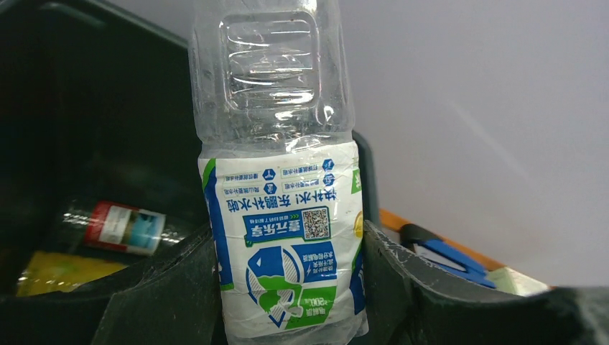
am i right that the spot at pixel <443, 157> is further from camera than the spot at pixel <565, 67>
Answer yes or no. Yes
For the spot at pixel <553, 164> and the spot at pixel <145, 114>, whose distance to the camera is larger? The spot at pixel <553, 164> is farther.
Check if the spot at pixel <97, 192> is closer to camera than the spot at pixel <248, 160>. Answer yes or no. No
